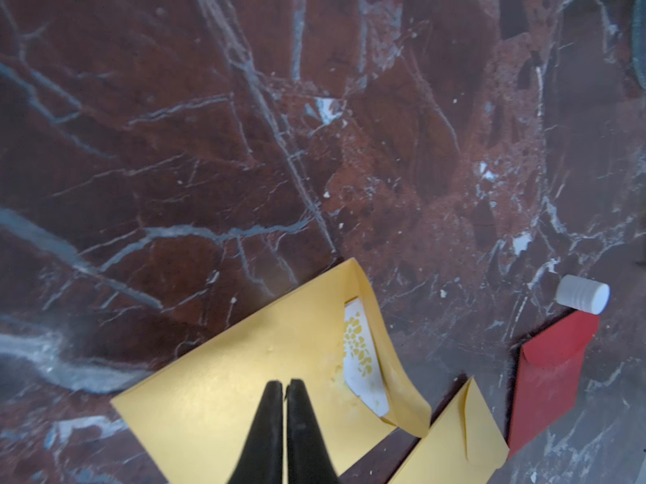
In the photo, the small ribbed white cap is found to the right of the gripper.
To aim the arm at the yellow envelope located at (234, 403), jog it 22 millimeters to the left and 24 millimeters down.
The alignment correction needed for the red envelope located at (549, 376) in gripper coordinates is 226 millimeters to the right and 114 millimeters down.
